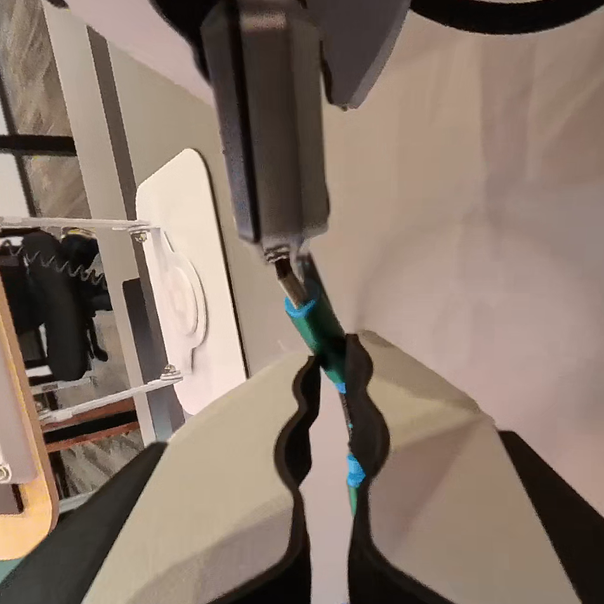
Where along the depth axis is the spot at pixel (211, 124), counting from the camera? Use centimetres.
39.8 centimetres
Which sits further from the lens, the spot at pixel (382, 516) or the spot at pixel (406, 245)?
the spot at pixel (406, 245)
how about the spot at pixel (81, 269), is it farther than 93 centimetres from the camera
yes
